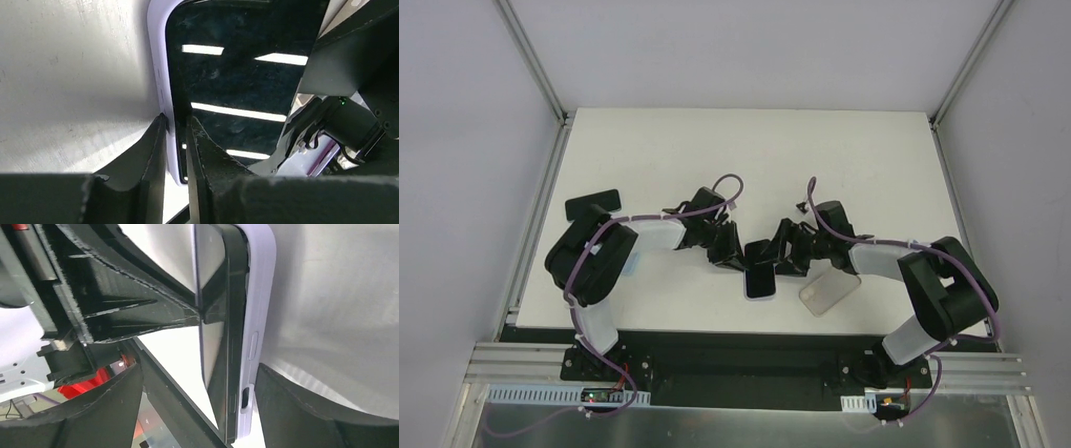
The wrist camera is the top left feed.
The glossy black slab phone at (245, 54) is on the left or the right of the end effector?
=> Right, no doubt.
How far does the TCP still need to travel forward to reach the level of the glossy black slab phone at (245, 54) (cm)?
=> Approximately 0.7 cm.
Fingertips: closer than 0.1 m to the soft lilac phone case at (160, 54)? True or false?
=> True
